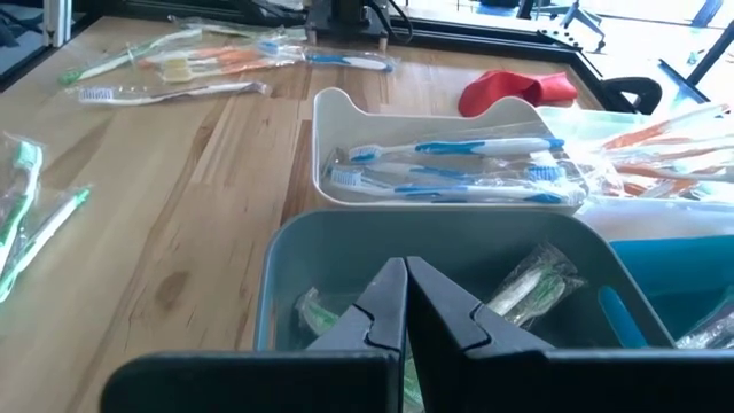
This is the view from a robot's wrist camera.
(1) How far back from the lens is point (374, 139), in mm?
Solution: about 344 mm
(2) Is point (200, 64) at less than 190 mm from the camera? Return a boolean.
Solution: false
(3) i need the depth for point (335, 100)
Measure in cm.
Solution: about 31.4 cm
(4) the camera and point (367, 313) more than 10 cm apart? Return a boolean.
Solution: false
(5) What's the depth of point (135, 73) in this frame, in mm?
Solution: about 433 mm
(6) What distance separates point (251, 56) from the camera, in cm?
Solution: about 48.4 cm
